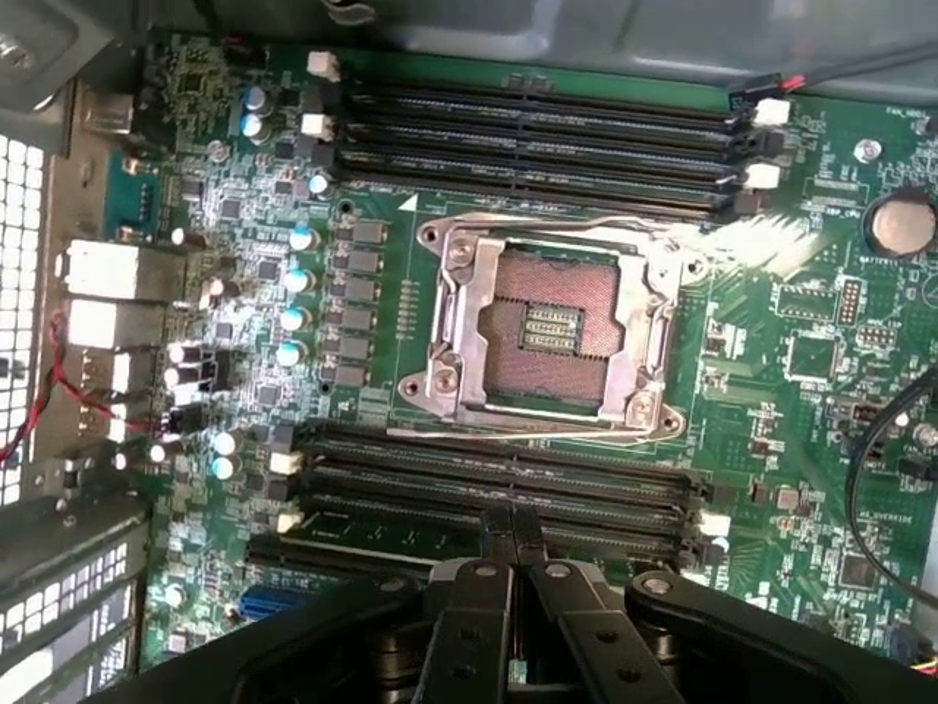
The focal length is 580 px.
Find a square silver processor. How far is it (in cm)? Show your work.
Pixel: (554, 311)
Edge pixels: (547, 432), (557, 222)
Size in the image = √((557 − 547)² + (432 − 222)²) = 210 px
True size ≈ 7.4 cm
Distance = focal length × true size / size in the image = 580 × 7.4 / 210 = 20.4 cm
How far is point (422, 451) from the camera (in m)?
0.209
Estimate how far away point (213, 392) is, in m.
0.207
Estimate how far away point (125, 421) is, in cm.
20.4
